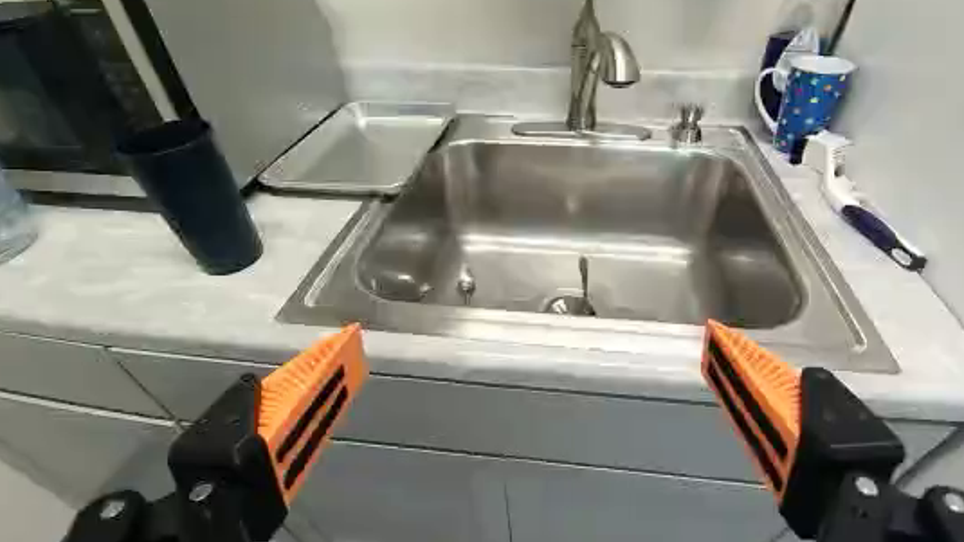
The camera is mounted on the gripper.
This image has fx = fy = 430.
Relative to the blue mug at pixel column 815, row 83, is the shallow metal tray at pixel column 366, row 150 on the left or the right in the image?
A) left
B) right
Answer: A
What displacement of the microwave at pixel column 71, row 54, in camera-frame left/right, up/down and forward/back, would make it coincide with the cup at pixel column 175, row 159?
A) left 6.4 inches / down 4.9 inches / back 2.0 inches
B) right 6.4 inches / down 4.9 inches / back 2.0 inches
C) left 6.4 inches / up 4.9 inches / back 2.0 inches
D) right 6.4 inches / up 4.9 inches / back 2.0 inches
Answer: B
Select farther or closer: relative to the camera, which way must the shallow metal tray at pixel column 366, row 150 move to reach the microwave at pixel column 71, row 54?
A) farther
B) closer
Answer: B
If someone dragged the blue mug at pixel column 815, row 83 to the cup at pixel column 175, row 159, would that drag bring the object closer to the camera or farther from it?
A) closer
B) farther
Answer: A
With respect to the microwave at pixel column 71, row 54, does the shallow metal tray at pixel column 366, row 150 appear down or up in the frame?
A) up
B) down
Answer: B
